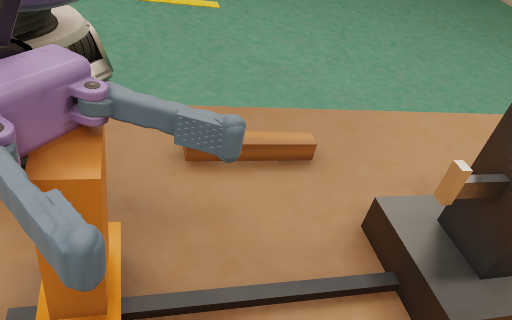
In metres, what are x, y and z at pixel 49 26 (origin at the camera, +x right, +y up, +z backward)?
(-0.460, 0.297, -0.974)

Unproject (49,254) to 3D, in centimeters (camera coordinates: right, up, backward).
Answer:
(-8.2, -3.8, -17.4)

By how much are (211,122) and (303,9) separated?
326.8 centimetres

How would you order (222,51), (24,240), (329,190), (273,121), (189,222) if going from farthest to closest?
(222,51), (273,121), (329,190), (189,222), (24,240)

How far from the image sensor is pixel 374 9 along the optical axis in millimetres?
3626

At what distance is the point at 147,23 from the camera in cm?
259.7

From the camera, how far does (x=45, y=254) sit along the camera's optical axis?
17.8cm

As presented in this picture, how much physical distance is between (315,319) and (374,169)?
0.907ft

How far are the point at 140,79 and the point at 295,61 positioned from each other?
93.5cm

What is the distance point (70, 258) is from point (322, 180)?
455 millimetres

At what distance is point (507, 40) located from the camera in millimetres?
3636

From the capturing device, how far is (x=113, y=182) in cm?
51.5

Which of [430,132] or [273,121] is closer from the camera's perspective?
[273,121]

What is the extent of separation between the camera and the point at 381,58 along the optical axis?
2.839 meters

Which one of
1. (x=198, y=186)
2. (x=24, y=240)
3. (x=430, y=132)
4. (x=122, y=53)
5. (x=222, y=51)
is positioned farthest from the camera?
(x=222, y=51)

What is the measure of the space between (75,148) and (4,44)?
0.226 ft

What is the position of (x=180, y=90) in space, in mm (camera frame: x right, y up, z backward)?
(-359, 330, -2080)

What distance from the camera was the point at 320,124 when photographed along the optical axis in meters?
0.700

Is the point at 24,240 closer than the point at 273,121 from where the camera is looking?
Yes

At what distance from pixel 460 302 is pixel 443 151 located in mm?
350

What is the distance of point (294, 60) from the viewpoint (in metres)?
2.572

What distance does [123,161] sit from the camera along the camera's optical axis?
54.7cm

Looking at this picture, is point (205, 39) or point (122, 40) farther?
point (205, 39)
